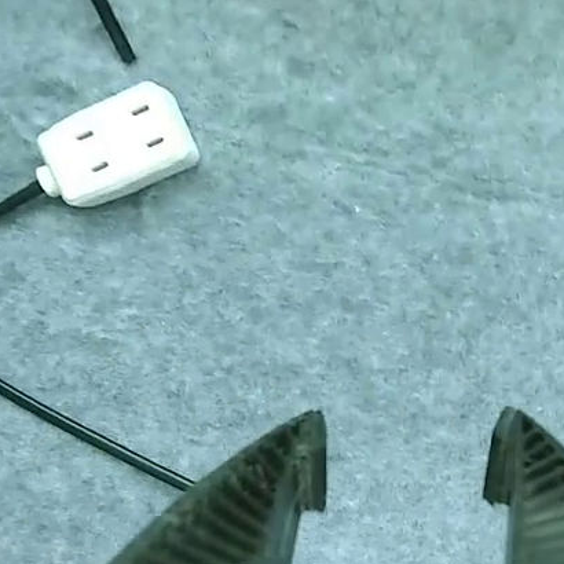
Q: What is the maximum extent of the plug seen at column 128, row 142? Measure in inches. No need to be exact. Reply in plain English.
A: Roughly 2 inches at its longest.
Q: How far does the plug seen at column 128, row 142 lie from the point of view of this shot? Measure in inches. No need to be exact. Reply in plain English.
A: Somewhere near 9 inches.
